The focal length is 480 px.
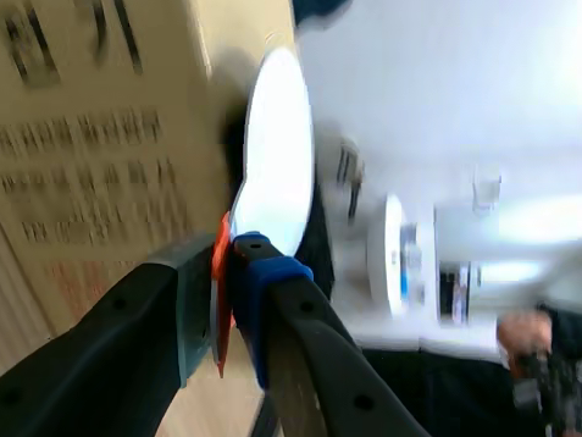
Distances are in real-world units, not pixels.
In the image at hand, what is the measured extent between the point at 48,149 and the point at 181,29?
0.215ft

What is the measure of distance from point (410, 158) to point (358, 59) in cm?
83.9

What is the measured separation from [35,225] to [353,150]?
2.04 metres

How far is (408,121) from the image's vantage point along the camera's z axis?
206.9 centimetres

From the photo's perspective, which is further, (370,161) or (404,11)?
(370,161)

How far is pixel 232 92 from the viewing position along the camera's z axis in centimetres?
14.6

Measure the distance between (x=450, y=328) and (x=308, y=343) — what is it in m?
2.48

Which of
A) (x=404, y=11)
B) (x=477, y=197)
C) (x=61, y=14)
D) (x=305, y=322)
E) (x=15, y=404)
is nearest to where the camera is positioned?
(x=15, y=404)

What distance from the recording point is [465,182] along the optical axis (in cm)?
242.1

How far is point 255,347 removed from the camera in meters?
0.10

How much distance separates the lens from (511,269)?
2372 millimetres

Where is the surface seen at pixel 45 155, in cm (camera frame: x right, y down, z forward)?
(-8.2, -2.1, 15.6)

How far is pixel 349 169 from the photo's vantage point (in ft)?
7.50

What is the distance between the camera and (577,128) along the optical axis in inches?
78.54

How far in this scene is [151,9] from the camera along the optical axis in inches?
4.84

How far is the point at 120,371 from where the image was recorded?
76 millimetres

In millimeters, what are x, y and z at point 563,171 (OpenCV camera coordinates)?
(1264, -217, 2261)

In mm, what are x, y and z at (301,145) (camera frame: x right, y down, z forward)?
(4, -26, 172)

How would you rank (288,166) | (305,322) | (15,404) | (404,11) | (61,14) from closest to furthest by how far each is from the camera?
(15,404) → (305,322) → (61,14) → (288,166) → (404,11)

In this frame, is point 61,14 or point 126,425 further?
point 61,14

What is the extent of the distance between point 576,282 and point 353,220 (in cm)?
110.2

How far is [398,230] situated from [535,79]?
0.92 m

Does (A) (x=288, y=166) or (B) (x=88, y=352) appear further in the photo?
(A) (x=288, y=166)
